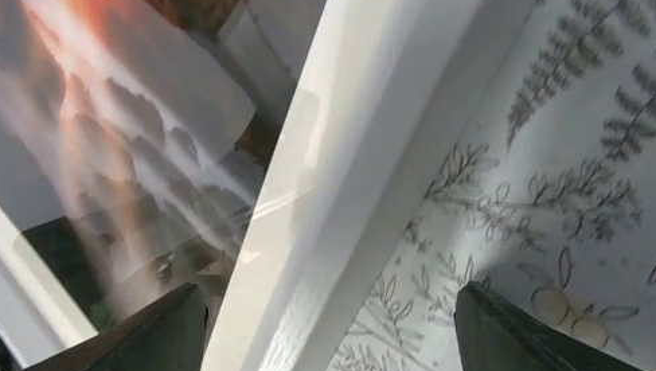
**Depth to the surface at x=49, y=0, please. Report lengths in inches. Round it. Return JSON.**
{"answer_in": 10}

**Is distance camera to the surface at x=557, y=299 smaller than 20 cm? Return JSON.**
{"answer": true}

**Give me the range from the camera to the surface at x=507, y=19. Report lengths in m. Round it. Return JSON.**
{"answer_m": 0.12}

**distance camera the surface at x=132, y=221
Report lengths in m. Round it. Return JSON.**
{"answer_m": 0.24}

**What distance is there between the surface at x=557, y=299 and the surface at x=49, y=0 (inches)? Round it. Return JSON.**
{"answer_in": 9}

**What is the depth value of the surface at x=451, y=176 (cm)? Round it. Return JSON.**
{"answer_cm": 14}

